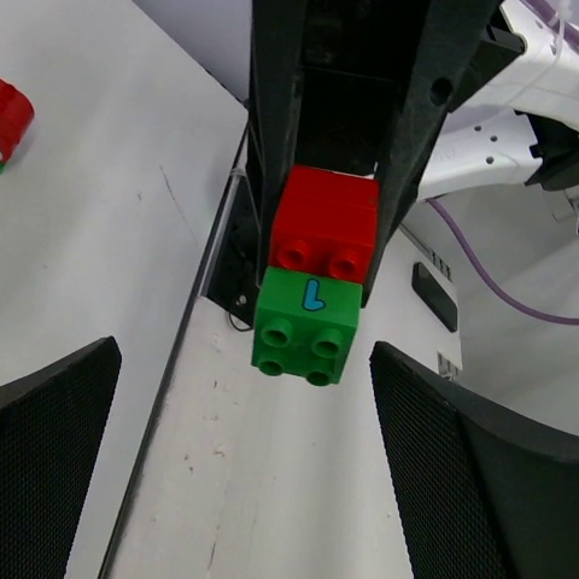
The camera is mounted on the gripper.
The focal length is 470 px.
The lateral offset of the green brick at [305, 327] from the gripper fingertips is 0.8 inches right.
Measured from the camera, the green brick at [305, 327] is 5.6 inches away.
